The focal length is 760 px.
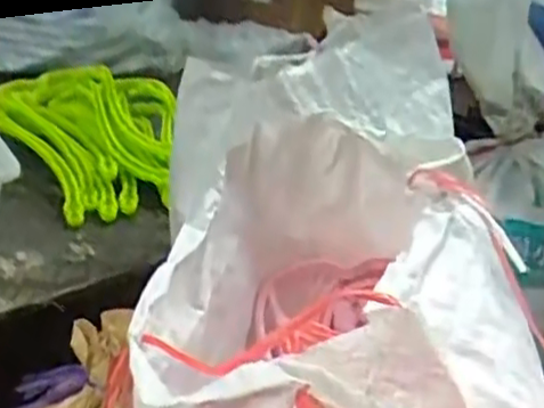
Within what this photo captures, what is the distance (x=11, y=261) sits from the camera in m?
0.847

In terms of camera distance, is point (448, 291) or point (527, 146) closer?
point (448, 291)

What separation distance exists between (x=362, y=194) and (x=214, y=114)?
17.7 cm

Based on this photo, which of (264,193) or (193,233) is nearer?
(193,233)

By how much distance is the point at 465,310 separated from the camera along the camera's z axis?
460 mm

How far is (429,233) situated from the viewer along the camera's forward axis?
0.500 meters

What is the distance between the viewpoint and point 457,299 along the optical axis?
0.463m

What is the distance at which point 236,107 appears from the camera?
2.599 feet

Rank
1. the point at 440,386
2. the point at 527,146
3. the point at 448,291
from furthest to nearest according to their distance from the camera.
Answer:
1. the point at 527,146
2. the point at 448,291
3. the point at 440,386

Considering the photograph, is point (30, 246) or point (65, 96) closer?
point (30, 246)

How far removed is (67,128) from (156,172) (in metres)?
0.179

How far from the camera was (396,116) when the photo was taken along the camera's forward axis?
3.256 ft

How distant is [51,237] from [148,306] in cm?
49.4

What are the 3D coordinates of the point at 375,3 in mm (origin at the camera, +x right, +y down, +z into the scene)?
(320, -617, 2334)

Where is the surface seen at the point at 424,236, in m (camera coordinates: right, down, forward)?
(0.099, 0.021, 0.493)

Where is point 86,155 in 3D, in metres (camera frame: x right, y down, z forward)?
(-0.262, -0.068, 1.069)

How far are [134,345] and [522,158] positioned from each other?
3.416 feet

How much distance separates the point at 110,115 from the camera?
1.131 metres

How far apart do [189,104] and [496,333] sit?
1.524 ft

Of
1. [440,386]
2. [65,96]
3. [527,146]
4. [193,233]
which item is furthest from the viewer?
[527,146]

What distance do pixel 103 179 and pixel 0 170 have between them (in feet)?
0.791

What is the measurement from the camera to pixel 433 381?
0.350m

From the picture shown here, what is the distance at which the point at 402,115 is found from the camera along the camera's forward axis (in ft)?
3.296
